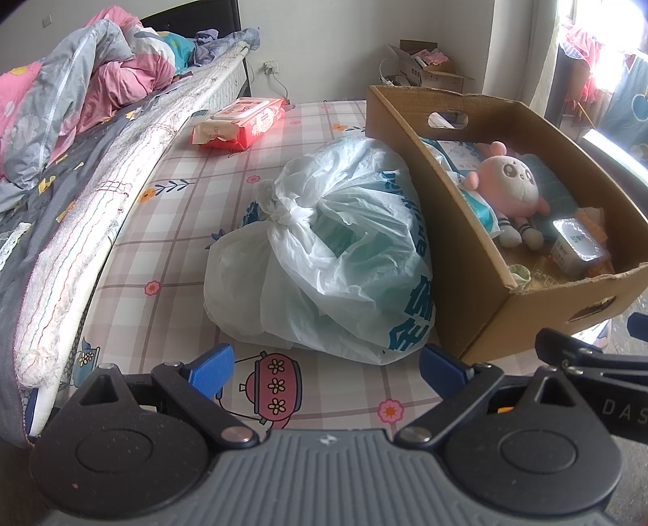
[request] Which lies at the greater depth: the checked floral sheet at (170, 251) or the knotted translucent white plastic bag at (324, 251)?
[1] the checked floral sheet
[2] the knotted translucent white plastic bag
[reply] 1
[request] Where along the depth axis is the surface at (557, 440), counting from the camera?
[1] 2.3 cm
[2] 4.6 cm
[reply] 2
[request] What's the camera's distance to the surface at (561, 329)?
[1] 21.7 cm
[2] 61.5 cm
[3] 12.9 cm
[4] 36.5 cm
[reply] 1
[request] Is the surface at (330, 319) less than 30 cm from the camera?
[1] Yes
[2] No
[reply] 1
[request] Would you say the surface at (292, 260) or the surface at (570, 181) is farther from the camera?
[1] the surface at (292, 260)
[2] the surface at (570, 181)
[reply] 2
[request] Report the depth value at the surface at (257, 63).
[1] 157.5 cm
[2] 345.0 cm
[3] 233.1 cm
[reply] 1
